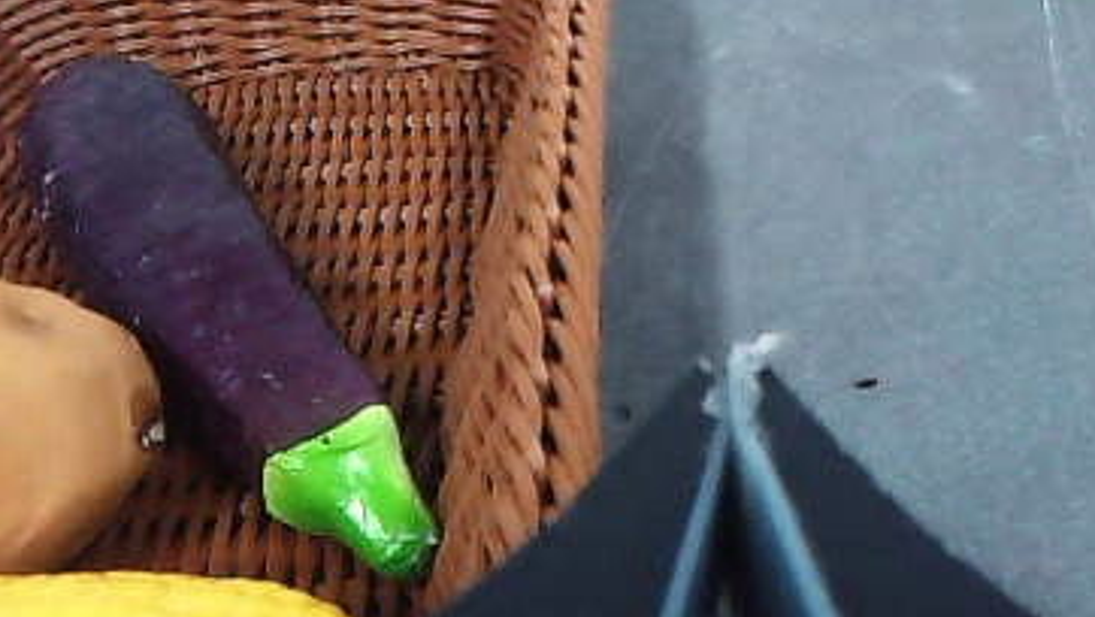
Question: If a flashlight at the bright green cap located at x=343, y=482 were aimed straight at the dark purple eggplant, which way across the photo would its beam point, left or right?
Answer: Left.

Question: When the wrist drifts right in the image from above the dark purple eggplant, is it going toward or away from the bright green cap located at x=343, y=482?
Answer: Toward.

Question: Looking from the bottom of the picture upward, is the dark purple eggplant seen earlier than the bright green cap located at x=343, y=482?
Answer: No.

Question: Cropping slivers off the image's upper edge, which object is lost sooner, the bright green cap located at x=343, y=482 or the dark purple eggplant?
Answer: The dark purple eggplant.

